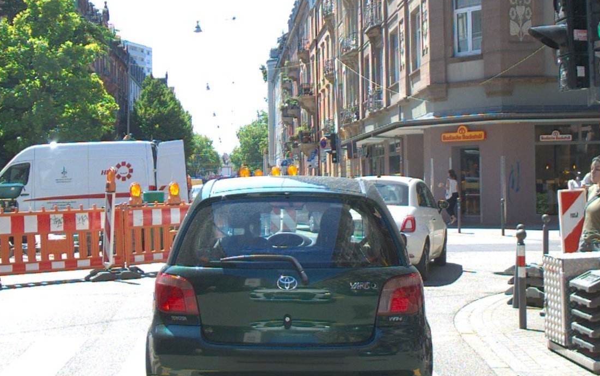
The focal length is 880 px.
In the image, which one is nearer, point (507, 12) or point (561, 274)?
point (561, 274)

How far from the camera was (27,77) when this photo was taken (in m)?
34.2

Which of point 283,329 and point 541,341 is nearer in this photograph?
point 283,329

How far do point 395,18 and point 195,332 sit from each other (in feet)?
105

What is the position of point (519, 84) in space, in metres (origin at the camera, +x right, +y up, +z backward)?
(6.80, 3.07, -27.71)

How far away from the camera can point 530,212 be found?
90.8 ft

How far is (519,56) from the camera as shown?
90.7 feet

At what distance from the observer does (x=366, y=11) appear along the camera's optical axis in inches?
1552

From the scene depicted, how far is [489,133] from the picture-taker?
27.8m

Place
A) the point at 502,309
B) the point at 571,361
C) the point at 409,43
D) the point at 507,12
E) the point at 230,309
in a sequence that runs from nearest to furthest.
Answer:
the point at 230,309 → the point at 571,361 → the point at 502,309 → the point at 507,12 → the point at 409,43

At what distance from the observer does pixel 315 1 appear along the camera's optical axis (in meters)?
65.5

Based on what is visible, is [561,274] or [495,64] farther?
[495,64]

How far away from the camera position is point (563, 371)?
278 inches

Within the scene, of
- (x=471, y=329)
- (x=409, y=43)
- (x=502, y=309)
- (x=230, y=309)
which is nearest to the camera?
(x=230, y=309)

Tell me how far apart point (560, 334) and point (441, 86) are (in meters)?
21.9

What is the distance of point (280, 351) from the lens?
14.9 ft

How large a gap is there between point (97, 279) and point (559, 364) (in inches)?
313

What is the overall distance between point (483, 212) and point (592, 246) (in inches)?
788

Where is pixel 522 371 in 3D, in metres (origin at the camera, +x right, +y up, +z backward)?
(1.76, -1.38, -7.09)

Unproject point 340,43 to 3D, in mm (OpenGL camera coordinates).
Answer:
(2401, 8306, -53213)

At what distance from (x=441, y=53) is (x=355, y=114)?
16895 mm

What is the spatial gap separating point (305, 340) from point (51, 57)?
3125 cm

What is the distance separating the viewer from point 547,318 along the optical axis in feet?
25.8
